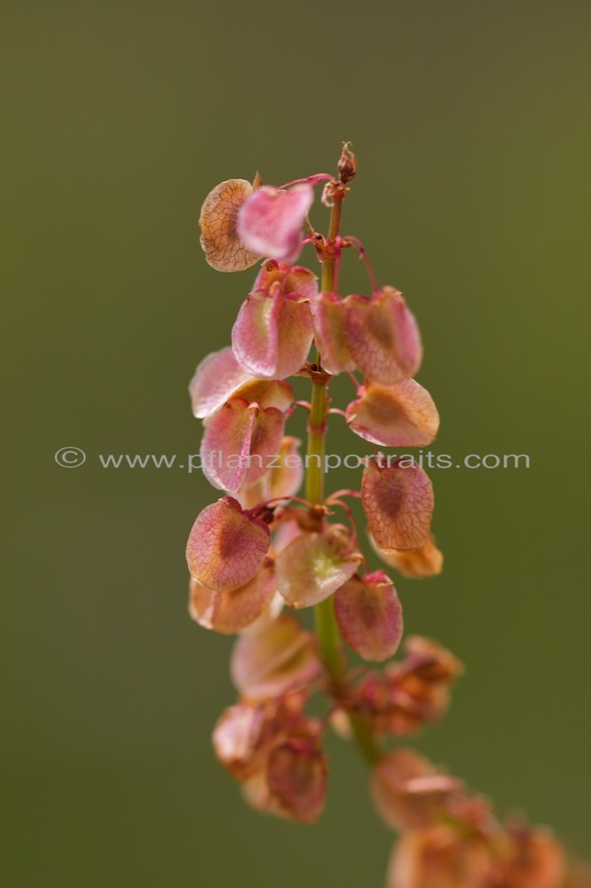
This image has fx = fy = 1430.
Input: What is the depth value of the point at (302, 737)?
(a) 7.7 centimetres
(b) 1.9 centimetres
(c) 15.2 centimetres
(d) 3.8 centimetres
Output: a
Input: Find the distance between the green stem at (315, 498) and the camera.
(a) 7.1 centimetres
(b) 3.9 centimetres
(c) 13.0 centimetres
(d) 2.2 centimetres
Output: a
Input: Work out how far the green stem at (315, 498) is from the papery seed pod at (382, 336).
(a) 1.1 centimetres
(b) 2.1 centimetres
Output: a
Input: Please report the distance between the lens and the point at (221, 521).
(a) 16.7 centimetres
(b) 10.8 centimetres
(c) 6.9 centimetres
(d) 4.5 centimetres
Output: c
Input: Kindly provide the distance between the point at (287, 336) and the point at (302, 737).
(a) 2.3 centimetres
(b) 1.3 centimetres
Output: a
Input: What depth would a depth sensor at the camera report for the papery seed pod at (382, 336)?
(a) 11.8 centimetres
(b) 21.9 centimetres
(c) 6.4 centimetres
(d) 40.4 centimetres
Output: c
